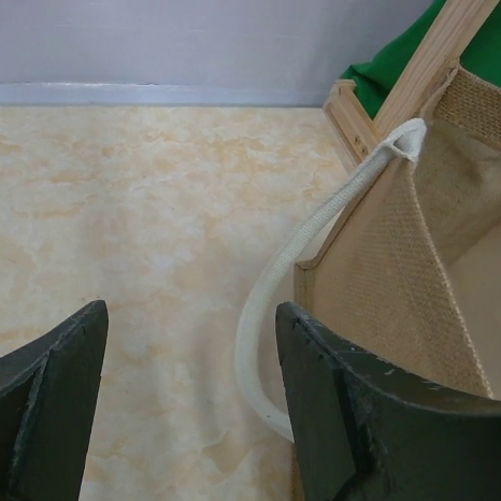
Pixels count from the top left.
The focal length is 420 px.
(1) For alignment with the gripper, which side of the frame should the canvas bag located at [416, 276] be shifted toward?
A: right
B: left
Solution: B: left
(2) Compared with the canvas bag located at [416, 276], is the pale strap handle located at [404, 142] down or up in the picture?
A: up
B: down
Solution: A: up
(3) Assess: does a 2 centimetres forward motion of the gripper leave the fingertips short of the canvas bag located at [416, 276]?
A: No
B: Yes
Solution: B: Yes
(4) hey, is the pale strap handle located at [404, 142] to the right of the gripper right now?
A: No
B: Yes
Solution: B: Yes
